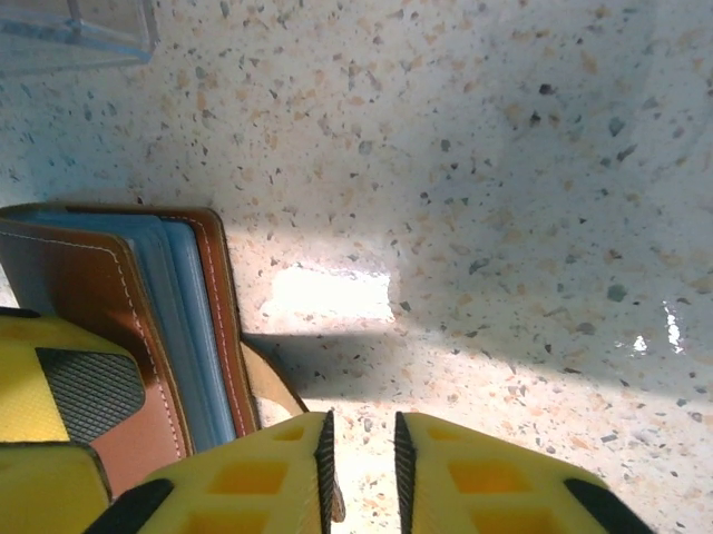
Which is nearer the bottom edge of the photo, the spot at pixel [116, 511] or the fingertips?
The spot at pixel [116, 511] is nearer the bottom of the photo than the fingertips.

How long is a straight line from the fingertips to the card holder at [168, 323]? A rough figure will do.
It's 6 cm.

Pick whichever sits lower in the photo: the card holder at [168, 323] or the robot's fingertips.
The robot's fingertips are lower in the photo.

